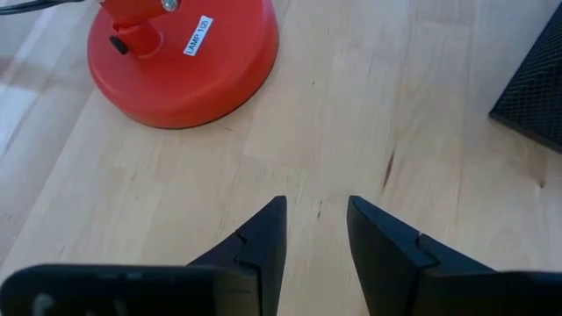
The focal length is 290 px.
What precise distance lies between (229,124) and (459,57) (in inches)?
6.78

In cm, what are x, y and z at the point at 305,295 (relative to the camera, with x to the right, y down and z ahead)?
(1.2, 7.7, 16.3)

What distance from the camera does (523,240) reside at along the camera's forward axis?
16.0 centimetres

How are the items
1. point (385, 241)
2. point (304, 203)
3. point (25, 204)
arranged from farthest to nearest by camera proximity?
point (25, 204) > point (304, 203) > point (385, 241)

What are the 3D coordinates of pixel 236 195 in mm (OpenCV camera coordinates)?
(-31, 23, 187)

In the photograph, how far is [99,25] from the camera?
21.7 cm

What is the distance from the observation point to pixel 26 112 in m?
0.231

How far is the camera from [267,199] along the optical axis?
18.4 cm

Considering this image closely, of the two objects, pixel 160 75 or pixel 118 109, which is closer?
pixel 160 75

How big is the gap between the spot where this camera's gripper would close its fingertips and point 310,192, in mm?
73

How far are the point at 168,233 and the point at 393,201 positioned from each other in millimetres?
145

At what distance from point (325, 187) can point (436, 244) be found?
4.51 inches

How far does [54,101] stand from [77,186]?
84 mm

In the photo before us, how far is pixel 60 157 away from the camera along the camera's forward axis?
213mm

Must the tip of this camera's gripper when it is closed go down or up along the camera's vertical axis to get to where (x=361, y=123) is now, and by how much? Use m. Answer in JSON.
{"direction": "up", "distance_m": 0.045}

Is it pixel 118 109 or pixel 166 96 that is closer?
pixel 166 96

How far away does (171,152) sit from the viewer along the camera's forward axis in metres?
0.203

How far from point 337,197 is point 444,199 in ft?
0.211

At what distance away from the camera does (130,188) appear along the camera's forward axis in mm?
198

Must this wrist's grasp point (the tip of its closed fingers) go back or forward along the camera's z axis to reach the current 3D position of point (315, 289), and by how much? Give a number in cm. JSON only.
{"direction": "forward", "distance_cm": 5.4}

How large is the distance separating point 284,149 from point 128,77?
120 millimetres

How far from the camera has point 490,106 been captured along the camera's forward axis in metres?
0.188

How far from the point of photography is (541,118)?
168 millimetres

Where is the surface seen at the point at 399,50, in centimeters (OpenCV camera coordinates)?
(8.6, -8.2, 21.0)

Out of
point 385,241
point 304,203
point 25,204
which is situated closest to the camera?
point 385,241

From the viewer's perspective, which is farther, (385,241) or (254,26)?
(254,26)

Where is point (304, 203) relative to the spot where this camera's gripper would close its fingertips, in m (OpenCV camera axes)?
(0.003, 0.008, 0.071)
